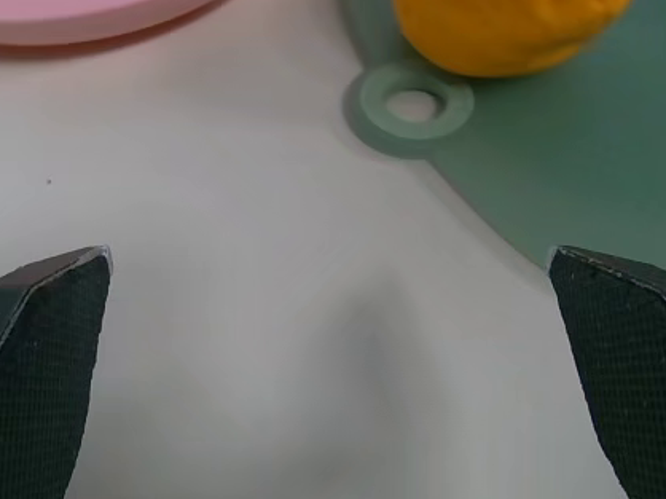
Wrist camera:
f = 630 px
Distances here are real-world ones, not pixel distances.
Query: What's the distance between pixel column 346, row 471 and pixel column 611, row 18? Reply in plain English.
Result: They're about 5.4 inches apart.
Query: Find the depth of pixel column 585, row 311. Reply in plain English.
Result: Around 3.7 inches.
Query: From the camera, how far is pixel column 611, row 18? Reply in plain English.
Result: 6.9 inches from the camera.
